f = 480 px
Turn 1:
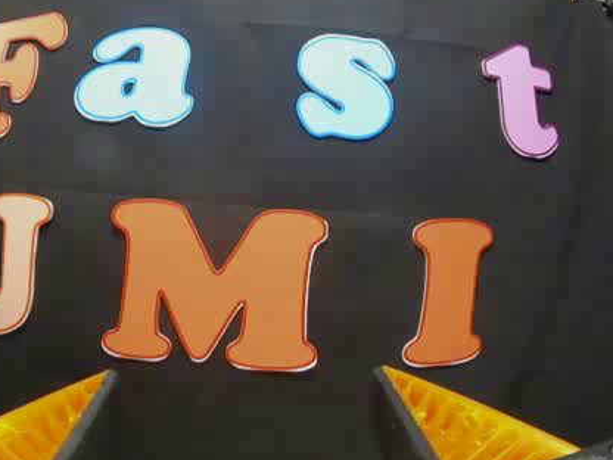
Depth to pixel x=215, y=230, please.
29.2 inches or so.

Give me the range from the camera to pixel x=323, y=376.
That's 29.0 inches.

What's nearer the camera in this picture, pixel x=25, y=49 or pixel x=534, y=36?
Closer: pixel x=25, y=49

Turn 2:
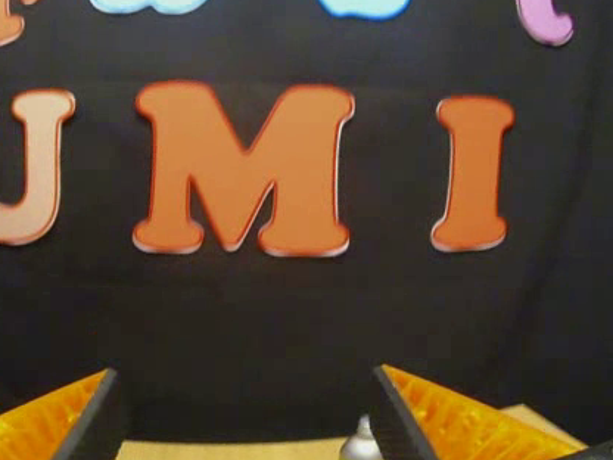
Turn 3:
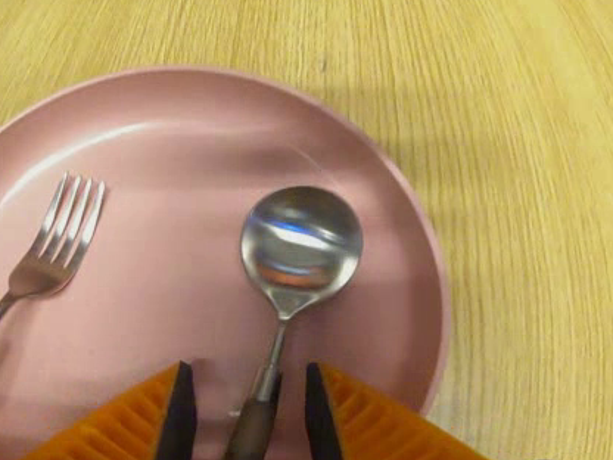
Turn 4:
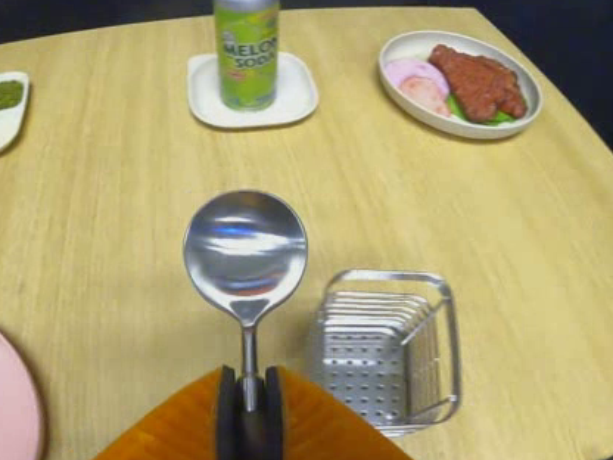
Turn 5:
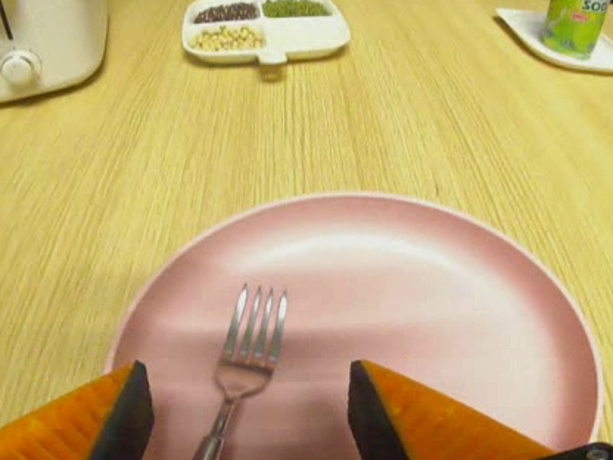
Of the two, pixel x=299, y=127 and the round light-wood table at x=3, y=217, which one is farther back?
Pixel x=299, y=127.

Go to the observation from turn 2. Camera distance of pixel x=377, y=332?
31.6 inches from the camera.

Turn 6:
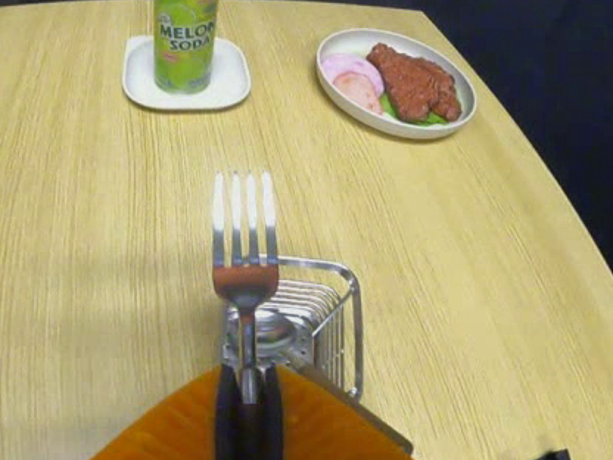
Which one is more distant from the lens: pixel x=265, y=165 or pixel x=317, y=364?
Farther: pixel x=265, y=165

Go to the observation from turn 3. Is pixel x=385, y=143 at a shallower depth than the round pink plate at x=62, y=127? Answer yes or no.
No.

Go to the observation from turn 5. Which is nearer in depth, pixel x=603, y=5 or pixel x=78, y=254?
pixel x=78, y=254

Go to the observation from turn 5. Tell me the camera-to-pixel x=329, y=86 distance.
About 15.0 inches.

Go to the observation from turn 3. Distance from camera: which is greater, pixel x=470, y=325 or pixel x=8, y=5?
pixel x=8, y=5

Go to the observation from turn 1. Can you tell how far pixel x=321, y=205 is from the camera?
Depth: 30.4 inches.

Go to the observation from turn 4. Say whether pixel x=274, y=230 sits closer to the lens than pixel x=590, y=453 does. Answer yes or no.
Yes.

